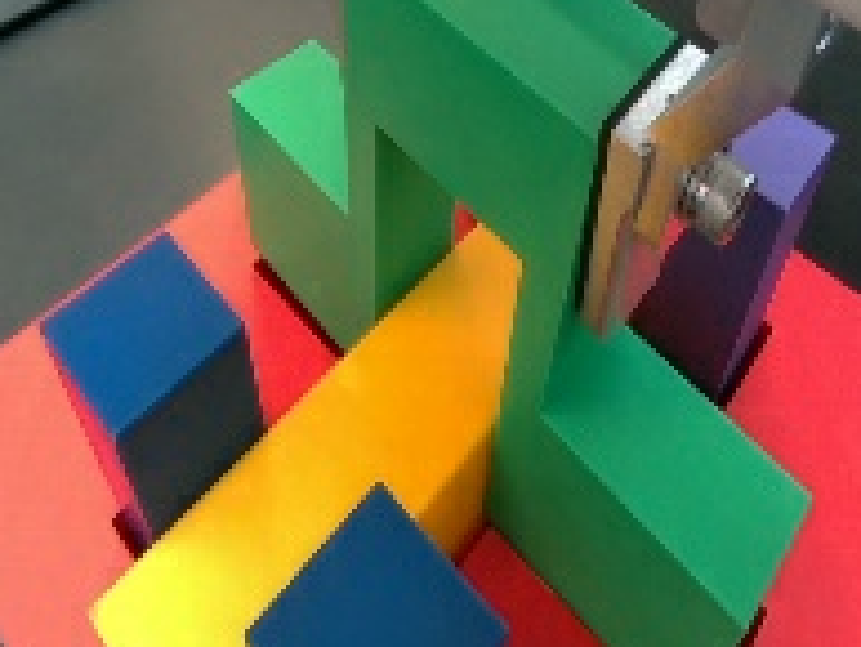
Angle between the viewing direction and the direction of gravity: 41°
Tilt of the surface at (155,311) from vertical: 89°
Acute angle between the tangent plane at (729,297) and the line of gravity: 2°
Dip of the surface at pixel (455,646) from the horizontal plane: 3°
